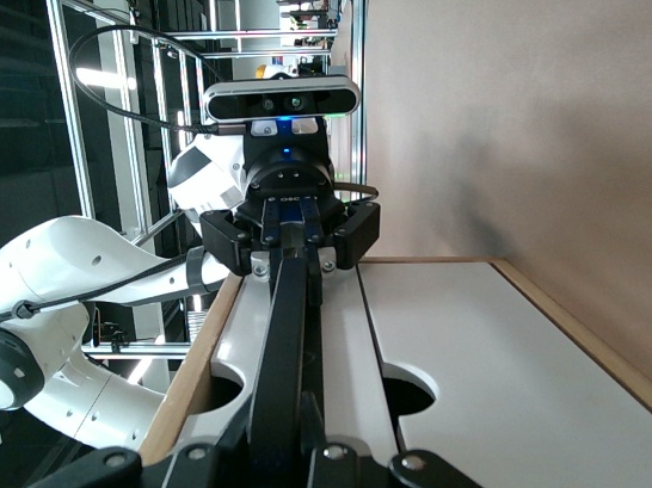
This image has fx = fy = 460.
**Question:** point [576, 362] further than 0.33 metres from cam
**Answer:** No

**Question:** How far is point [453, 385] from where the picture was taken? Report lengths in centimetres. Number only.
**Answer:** 19.3

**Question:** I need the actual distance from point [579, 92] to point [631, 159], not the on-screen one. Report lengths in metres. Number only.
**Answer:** 0.061

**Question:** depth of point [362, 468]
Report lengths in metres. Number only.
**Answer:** 0.118

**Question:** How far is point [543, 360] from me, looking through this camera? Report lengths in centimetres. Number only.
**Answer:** 21.3

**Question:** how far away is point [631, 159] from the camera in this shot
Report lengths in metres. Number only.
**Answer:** 0.213

